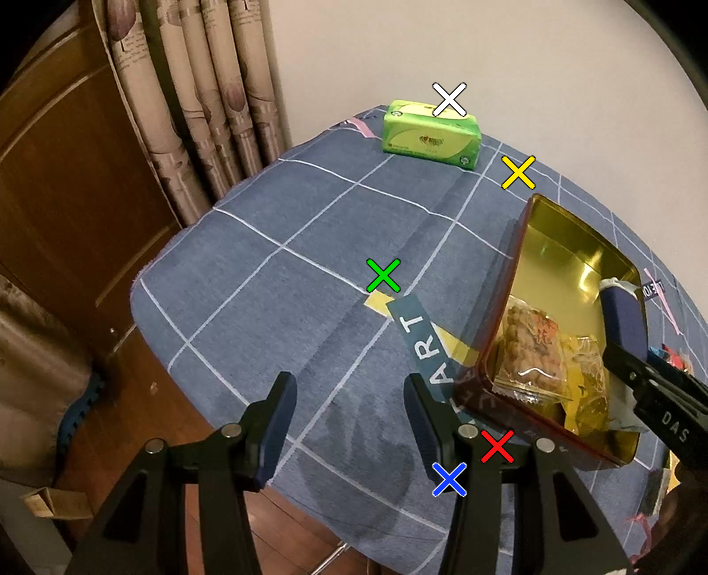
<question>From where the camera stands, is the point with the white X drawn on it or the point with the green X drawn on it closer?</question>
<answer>point with the green X drawn on it</answer>
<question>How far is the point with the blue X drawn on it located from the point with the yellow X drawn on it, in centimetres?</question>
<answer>44.2</answer>
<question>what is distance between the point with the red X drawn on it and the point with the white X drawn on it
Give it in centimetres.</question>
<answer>56.1</answer>
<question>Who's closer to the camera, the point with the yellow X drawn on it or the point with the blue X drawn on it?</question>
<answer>point with the blue X drawn on it</answer>
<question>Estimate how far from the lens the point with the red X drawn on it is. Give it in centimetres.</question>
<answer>6.4</answer>
